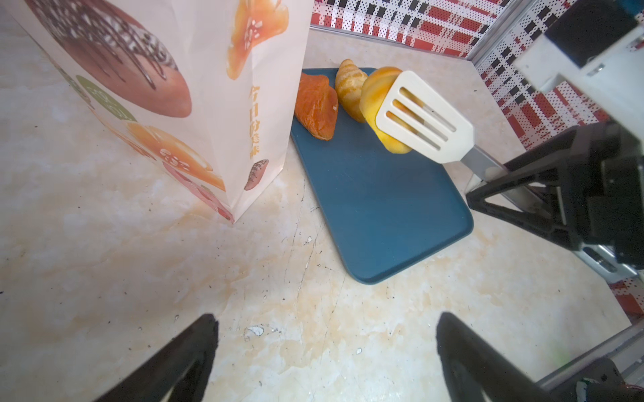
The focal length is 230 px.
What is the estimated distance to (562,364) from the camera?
35.5cm

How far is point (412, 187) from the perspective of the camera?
15.92 inches

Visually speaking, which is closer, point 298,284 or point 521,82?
point 298,284

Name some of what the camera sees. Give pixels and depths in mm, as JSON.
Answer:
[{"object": "golden croissant", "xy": [374, 97], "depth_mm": 210}]

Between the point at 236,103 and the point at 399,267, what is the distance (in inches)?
11.51

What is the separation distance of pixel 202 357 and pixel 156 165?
280 mm

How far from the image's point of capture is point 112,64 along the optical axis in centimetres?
11.5

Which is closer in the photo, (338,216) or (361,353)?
(361,353)

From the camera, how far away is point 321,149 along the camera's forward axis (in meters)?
0.379

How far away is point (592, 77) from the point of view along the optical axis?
13.5cm

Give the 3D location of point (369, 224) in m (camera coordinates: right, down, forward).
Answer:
(0.065, 0.039, 0.348)

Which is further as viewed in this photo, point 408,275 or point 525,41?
point 525,41

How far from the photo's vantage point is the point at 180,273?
25.5 centimetres

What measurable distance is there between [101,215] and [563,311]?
0.706 metres

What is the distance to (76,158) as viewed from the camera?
271 millimetres

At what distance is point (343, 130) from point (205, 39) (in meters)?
0.324

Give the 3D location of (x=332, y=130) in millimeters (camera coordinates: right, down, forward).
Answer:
(9, -106, 380)

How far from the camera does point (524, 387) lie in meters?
0.059
